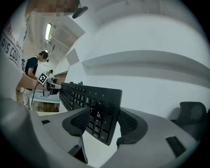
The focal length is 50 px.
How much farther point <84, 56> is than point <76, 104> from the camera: fifty-three centimetres.
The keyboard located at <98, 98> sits ten centimetres from the camera.
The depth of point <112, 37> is forty-seven centimetres.
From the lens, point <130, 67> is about forty-seven centimetres away.
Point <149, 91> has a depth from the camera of thirty-three centimetres.
